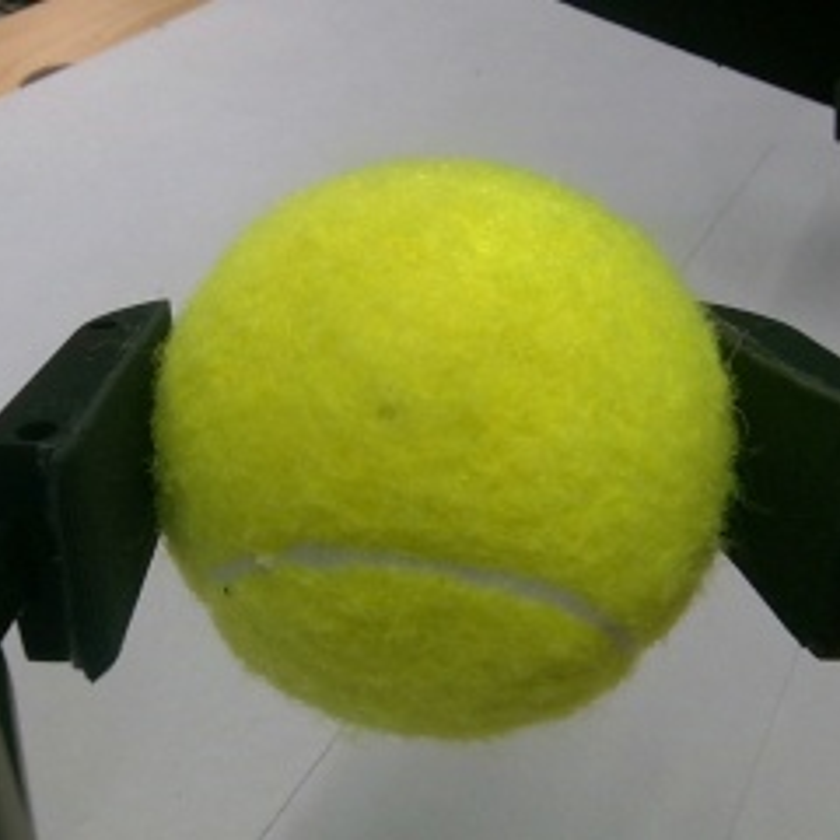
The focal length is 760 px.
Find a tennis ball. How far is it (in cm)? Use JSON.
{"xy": [442, 428], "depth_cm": 5.8}
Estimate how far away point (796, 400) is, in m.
0.080
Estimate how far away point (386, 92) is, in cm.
38.7
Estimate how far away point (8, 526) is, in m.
0.073
